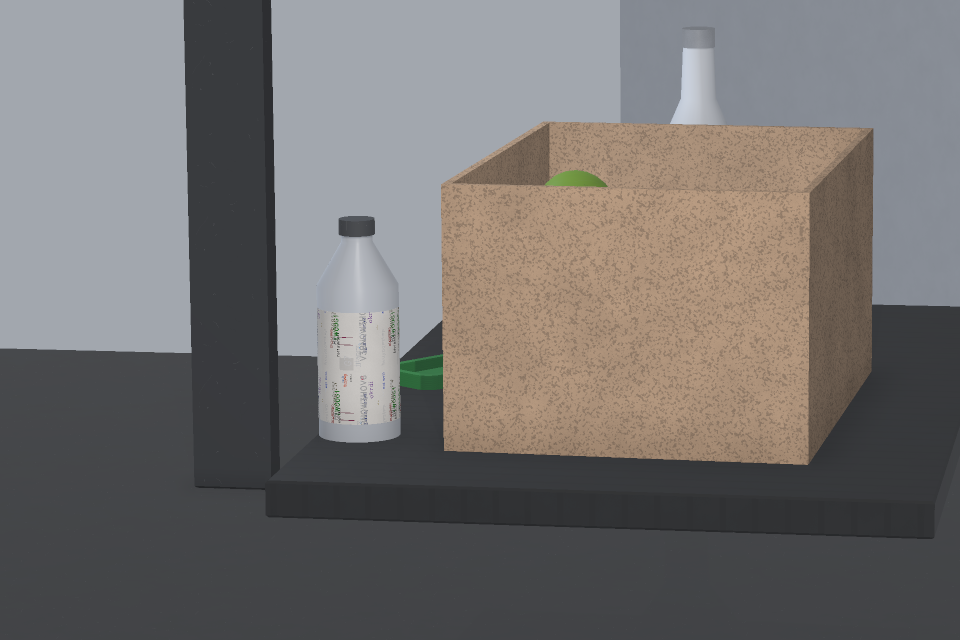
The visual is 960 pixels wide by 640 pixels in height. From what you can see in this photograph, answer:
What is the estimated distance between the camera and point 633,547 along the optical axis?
6.487m

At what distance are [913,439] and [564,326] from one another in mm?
311

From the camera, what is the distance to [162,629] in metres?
5.994

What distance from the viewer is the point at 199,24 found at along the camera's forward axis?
680.7 cm

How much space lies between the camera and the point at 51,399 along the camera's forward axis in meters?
7.752

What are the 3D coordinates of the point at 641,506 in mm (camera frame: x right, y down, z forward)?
(126, 145, 3071)

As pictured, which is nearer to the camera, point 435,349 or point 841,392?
point 841,392

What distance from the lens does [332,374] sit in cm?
326.1

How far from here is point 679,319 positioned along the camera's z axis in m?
3.165

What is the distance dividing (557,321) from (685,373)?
0.367 ft

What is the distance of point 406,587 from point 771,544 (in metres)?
0.653

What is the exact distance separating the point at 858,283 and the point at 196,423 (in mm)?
3601

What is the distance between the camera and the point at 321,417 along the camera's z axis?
10.762ft

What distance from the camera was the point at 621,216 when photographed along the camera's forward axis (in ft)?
10.371

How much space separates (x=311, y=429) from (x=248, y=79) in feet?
2.931

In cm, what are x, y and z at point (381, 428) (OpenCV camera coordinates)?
(-8.2, 9.0, 326.7)

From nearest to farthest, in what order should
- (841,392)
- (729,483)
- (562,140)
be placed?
(729,483)
(841,392)
(562,140)

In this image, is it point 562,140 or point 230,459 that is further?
point 230,459

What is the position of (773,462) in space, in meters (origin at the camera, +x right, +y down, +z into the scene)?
(0.236, 0.114, 3.169)

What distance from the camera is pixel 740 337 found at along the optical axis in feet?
10.357

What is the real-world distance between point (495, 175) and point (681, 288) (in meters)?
0.262

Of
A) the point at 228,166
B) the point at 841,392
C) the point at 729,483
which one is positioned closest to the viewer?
the point at 729,483

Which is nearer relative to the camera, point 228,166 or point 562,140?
point 562,140
